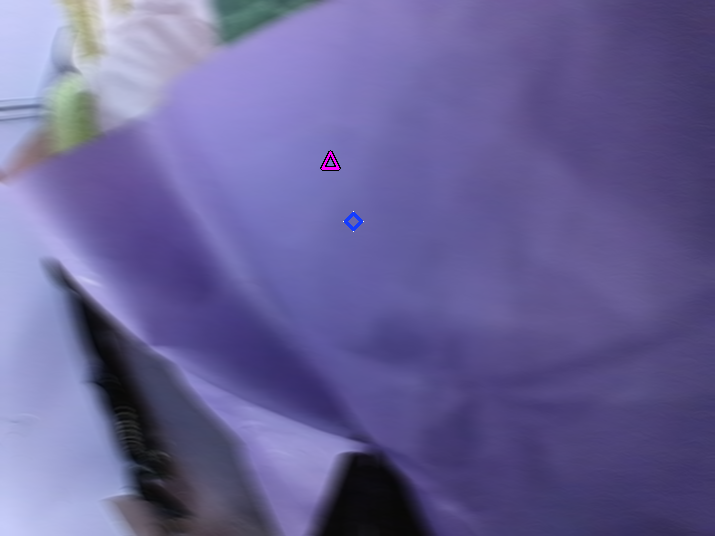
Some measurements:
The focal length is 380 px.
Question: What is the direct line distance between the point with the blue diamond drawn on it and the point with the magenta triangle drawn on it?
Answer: I get 18 mm.

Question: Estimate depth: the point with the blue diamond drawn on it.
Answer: About 98 mm from the camera.

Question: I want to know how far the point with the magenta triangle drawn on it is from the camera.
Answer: It's about 97 mm away.

